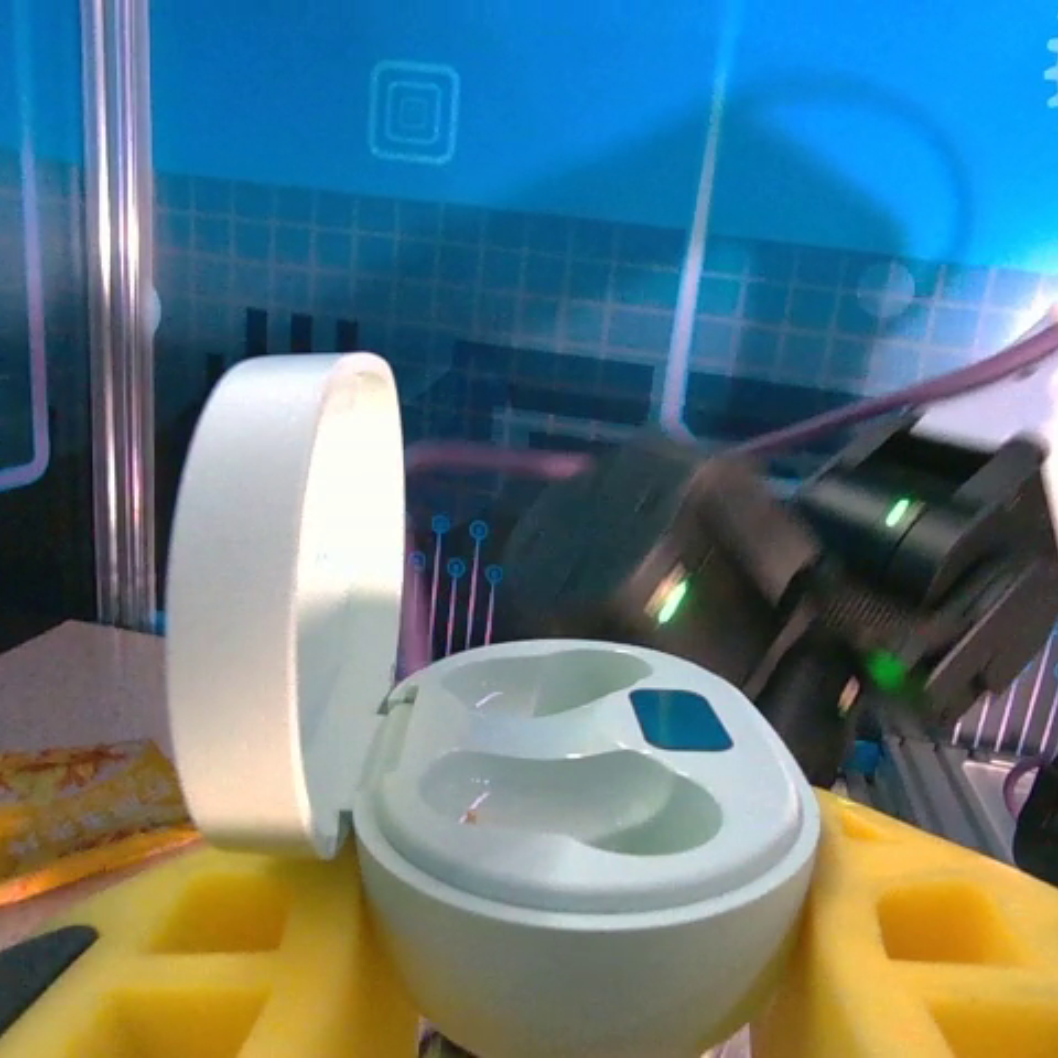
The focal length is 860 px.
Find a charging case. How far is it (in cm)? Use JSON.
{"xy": [580, 816], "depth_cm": 6.9}
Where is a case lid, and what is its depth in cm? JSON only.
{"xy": [287, 571], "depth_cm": 5.2}
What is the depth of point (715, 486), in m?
0.209
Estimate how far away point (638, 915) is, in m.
0.056
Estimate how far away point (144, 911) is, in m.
0.064
